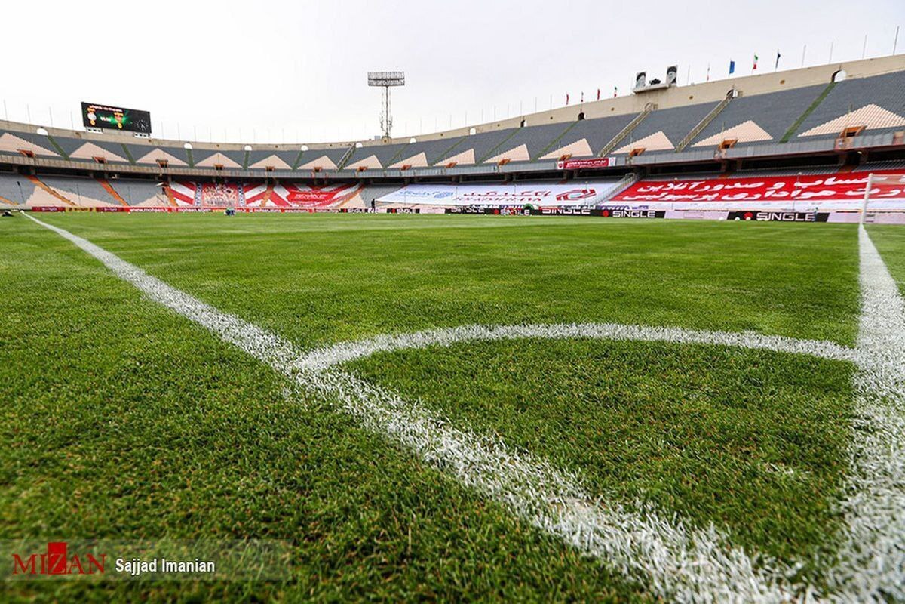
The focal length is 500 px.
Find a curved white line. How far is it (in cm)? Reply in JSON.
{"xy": [573, 332], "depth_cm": 115.3}
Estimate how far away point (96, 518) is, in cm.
98.8
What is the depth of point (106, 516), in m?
0.989
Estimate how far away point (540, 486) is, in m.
1.005
